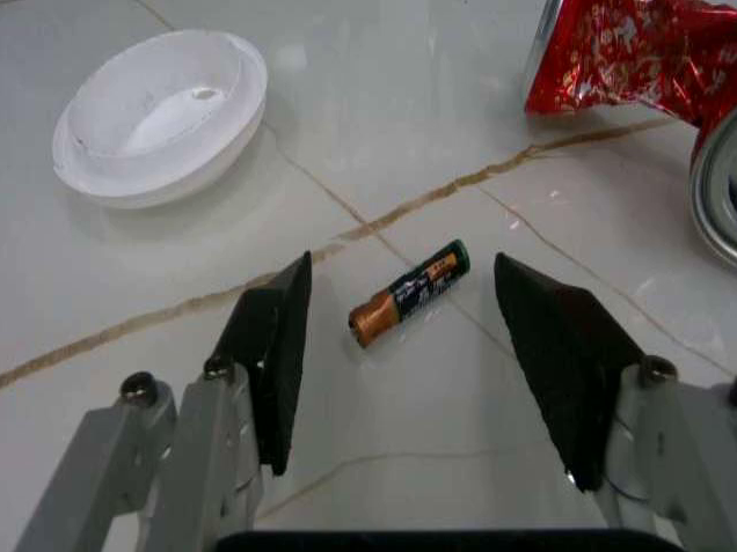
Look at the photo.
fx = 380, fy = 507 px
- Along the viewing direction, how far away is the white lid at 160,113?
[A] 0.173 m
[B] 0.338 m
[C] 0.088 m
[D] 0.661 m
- [A]
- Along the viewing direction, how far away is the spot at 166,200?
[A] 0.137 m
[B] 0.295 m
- [A]
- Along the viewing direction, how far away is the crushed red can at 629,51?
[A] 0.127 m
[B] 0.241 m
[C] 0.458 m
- [A]
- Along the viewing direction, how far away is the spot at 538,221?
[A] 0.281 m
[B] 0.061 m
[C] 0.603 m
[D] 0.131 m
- [D]
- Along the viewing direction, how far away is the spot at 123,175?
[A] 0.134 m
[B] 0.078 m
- [A]
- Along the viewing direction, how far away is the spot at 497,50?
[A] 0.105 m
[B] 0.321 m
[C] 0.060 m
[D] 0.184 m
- [D]
